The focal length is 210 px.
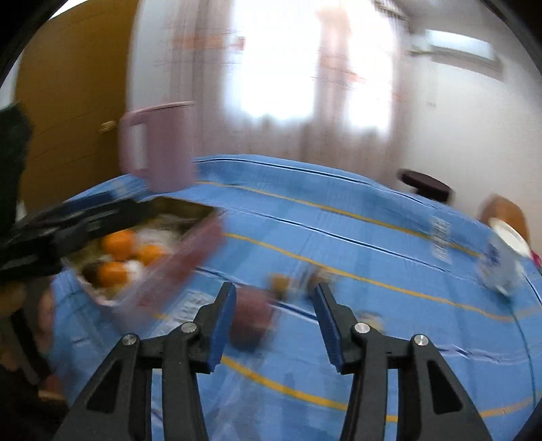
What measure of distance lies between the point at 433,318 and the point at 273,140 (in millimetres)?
1280

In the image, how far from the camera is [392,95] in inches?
58.54

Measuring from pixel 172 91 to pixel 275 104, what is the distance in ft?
2.057

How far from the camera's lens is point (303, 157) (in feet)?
4.667

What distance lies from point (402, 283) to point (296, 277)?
0.466 feet

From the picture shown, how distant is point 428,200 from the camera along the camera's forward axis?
1.116 ft

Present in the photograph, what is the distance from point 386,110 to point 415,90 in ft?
2.271

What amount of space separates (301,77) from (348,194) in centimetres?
117.1

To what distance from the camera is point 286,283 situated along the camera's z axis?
0.204 m

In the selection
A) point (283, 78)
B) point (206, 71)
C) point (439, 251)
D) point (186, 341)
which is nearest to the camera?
point (186, 341)

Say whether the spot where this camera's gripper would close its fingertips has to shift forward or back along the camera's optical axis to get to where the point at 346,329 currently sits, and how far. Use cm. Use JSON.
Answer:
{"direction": "back", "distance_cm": 5.3}

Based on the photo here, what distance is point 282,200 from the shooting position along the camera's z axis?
16.13 inches

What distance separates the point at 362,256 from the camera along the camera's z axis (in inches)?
10.80

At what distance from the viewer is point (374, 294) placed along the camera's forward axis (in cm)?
21.4

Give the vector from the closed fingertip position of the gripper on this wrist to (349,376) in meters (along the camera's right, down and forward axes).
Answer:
(0.061, 0.081, 0.005)

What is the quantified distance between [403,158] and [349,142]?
1053 mm

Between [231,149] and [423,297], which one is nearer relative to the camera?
[423,297]

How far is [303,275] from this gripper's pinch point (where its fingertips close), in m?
0.116

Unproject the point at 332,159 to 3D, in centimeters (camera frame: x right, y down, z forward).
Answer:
(45.2, -56.7, 148.9)

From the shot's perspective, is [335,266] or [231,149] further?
[231,149]

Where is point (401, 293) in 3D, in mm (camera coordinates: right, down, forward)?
(156, 73, 212)

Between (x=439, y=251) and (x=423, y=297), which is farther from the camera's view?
(x=439, y=251)

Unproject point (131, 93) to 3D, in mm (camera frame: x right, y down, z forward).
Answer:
(-744, -733, 707)

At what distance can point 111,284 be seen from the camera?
0.176 meters

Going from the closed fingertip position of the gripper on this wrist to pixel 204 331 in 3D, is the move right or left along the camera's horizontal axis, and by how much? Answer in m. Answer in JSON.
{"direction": "left", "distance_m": 0.028}

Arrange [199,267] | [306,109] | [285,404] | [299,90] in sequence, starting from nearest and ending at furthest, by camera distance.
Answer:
[285,404] < [199,267] < [299,90] < [306,109]

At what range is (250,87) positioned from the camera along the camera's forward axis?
94.6 centimetres
